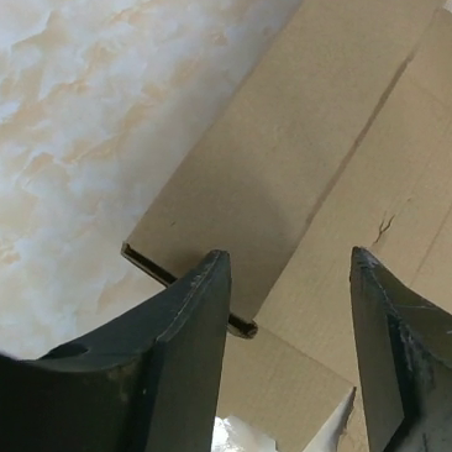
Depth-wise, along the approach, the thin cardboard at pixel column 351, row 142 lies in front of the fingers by 4.9 centimeters.
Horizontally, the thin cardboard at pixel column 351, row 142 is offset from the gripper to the right.
